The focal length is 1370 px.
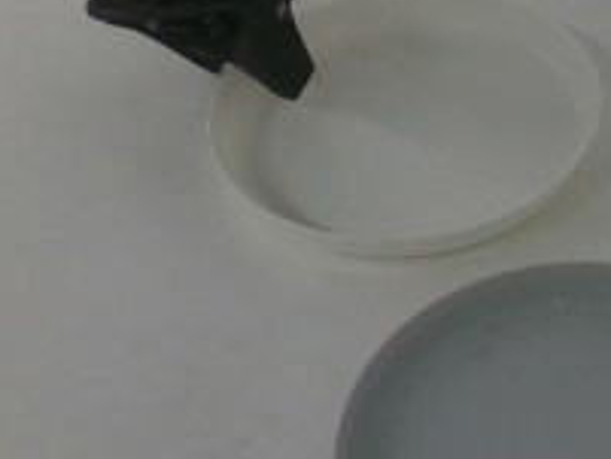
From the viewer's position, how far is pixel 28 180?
681 millimetres

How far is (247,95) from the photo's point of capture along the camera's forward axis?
69.2 cm

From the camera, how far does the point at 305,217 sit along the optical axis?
25.09 inches

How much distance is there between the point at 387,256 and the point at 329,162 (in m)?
0.074

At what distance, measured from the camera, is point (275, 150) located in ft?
2.211

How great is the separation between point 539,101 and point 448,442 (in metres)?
0.218

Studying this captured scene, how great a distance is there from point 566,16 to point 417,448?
30.0cm

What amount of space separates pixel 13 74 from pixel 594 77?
0.300 m

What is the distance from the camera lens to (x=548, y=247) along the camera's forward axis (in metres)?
0.605

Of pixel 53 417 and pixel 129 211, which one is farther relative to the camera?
pixel 129 211

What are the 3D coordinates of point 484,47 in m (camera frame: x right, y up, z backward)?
(0.093, 0.095, -0.713)

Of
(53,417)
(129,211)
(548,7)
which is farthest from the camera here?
(548,7)

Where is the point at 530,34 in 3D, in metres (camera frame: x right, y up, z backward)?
(0.115, 0.100, -0.703)

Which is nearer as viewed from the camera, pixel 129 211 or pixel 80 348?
pixel 80 348

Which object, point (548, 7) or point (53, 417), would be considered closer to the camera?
point (53, 417)

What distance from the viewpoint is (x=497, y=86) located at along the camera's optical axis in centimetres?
69.0

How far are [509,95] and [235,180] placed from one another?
147mm

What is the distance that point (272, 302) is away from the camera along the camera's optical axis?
0.603 metres

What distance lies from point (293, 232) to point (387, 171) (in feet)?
0.212

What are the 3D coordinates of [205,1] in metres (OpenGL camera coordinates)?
(-0.042, 0.098, -0.614)

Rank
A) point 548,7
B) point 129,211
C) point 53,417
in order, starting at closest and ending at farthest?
point 53,417
point 129,211
point 548,7

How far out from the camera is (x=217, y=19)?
0.631 meters

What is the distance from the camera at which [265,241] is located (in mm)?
631
